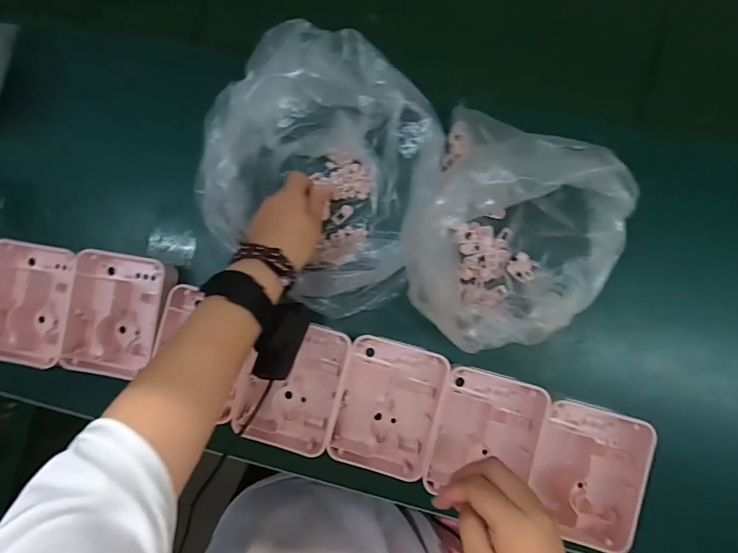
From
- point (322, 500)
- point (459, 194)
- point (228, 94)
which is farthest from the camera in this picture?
point (322, 500)

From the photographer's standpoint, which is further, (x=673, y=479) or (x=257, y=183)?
(x=673, y=479)

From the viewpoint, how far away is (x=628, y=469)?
436mm

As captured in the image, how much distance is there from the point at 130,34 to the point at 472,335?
0.696 meters

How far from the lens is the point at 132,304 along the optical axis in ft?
1.526

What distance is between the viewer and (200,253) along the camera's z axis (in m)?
0.481

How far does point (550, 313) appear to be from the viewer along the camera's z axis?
0.419 m

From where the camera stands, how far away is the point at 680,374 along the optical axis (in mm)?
474

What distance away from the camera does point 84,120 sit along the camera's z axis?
637 millimetres

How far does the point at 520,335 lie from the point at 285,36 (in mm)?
350

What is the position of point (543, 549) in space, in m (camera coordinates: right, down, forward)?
(0.107, 0.170, 0.273)

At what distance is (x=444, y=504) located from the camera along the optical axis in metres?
0.308

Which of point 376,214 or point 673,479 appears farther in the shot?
point 673,479

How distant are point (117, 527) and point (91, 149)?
630 mm

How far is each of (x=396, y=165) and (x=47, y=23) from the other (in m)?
0.536

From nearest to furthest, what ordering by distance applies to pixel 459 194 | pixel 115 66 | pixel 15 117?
1. pixel 459 194
2. pixel 15 117
3. pixel 115 66

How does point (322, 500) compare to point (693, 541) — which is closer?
point (322, 500)

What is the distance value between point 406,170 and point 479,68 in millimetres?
284

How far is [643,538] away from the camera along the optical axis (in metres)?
0.581

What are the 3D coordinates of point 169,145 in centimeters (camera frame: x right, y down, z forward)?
(-36.1, -23.4, 76.1)

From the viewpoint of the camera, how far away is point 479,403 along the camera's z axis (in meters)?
0.437

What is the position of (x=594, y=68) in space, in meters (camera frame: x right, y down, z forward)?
(0.258, -0.240, 0.537)

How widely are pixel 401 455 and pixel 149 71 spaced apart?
71.1cm
